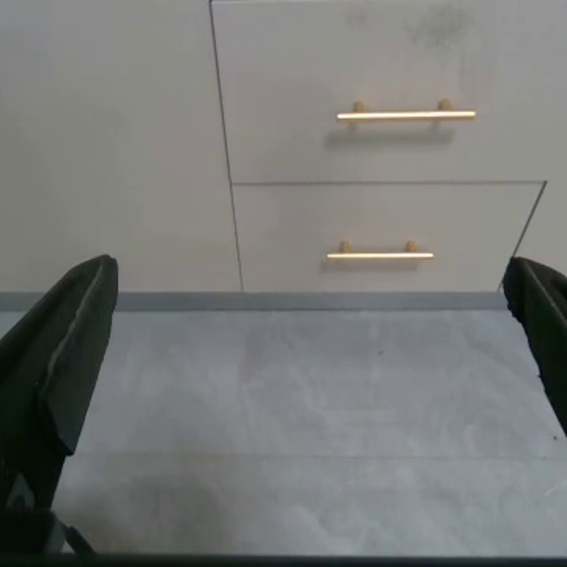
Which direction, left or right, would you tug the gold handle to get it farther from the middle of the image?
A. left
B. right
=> B
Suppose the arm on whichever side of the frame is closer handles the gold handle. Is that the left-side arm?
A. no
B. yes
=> A
